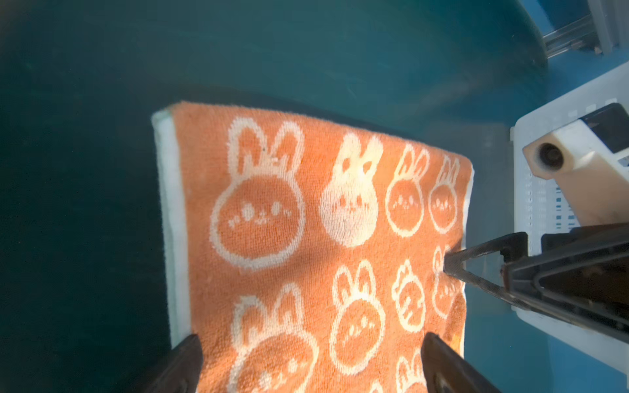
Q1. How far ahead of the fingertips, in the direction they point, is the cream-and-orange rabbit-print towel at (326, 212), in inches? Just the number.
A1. 2.0

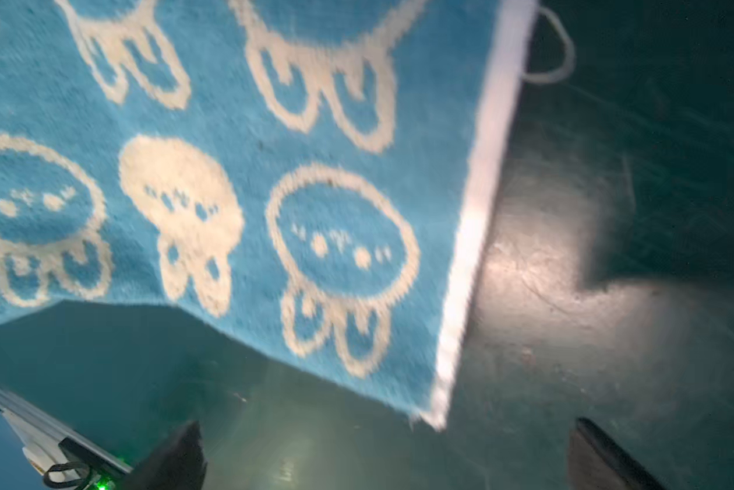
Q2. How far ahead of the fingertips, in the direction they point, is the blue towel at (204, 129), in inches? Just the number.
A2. 2.4

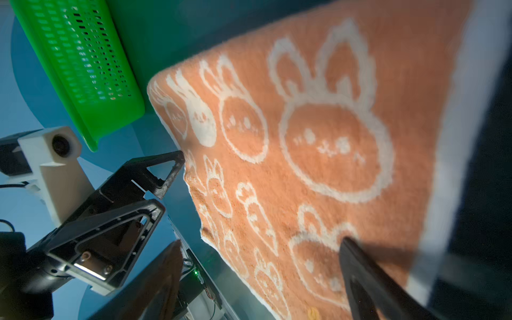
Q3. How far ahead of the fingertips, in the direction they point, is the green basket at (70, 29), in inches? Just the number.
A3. 8.8

